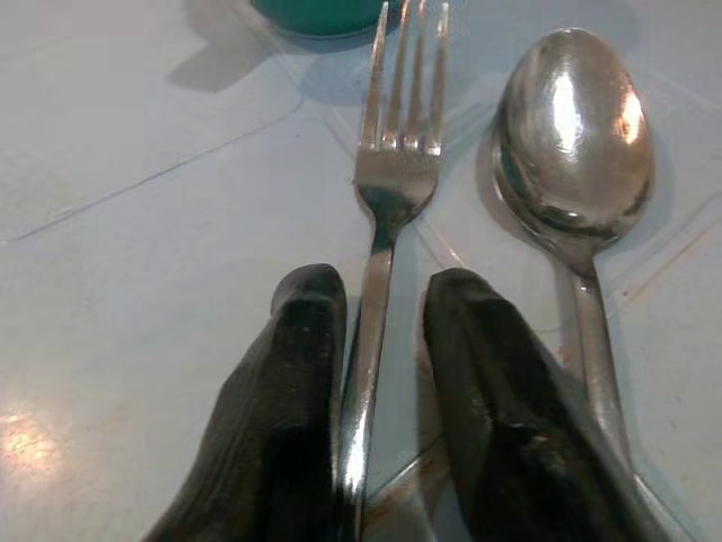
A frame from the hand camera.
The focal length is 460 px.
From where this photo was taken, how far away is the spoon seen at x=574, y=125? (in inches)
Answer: 4.5 in
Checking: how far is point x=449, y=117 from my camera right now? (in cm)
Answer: 14.0 cm
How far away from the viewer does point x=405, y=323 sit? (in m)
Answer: 0.104 m
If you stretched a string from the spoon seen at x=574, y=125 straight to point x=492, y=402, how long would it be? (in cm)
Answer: 8.2 cm
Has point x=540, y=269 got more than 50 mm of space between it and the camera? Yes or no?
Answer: Yes
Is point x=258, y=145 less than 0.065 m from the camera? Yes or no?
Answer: No
